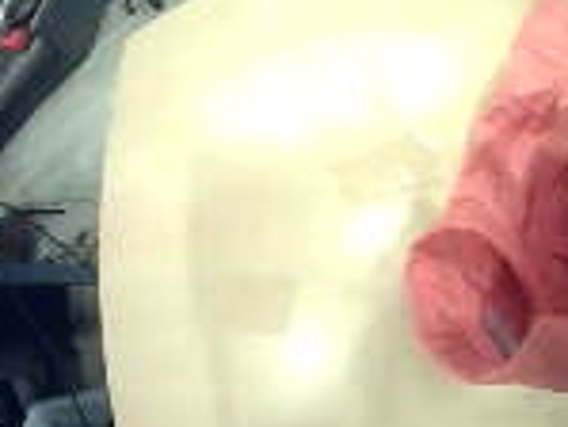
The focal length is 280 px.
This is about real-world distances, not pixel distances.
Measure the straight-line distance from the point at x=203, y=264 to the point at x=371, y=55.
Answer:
My estimate is 23.7 cm.
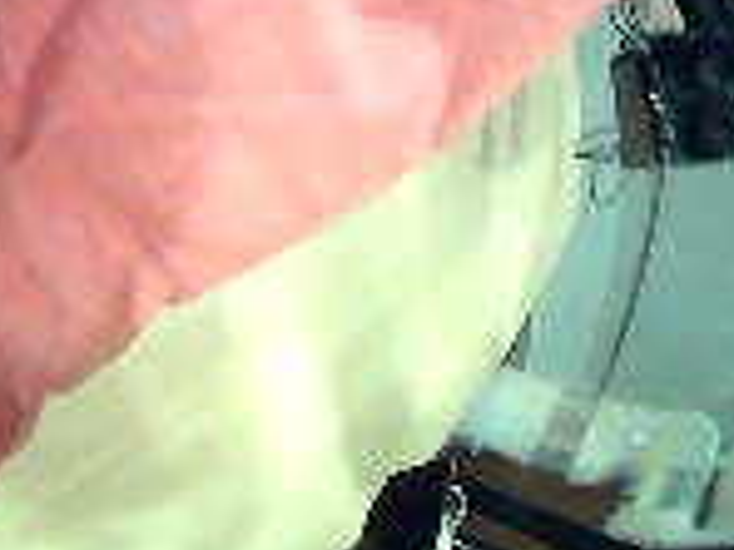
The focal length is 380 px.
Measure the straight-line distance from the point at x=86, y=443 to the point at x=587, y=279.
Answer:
My estimate is 134.7 cm.
